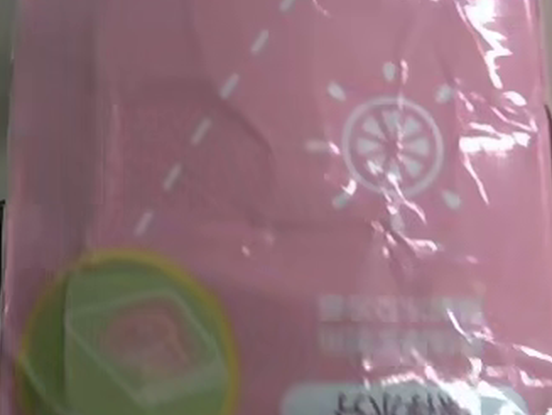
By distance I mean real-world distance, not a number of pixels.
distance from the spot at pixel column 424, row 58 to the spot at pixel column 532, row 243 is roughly 2.1 centimetres
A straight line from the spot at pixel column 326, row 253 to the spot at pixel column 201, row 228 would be 1.2 centimetres long.
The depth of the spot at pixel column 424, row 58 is 6.8 centimetres.
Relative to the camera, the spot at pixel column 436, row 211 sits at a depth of 6.7 centimetres.
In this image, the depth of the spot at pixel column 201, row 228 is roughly 6.5 centimetres.
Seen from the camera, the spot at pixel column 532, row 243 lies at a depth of 6.8 centimetres.
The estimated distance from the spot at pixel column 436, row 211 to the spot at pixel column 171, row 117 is 2.8 centimetres.
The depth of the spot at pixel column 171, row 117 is 6.6 centimetres.
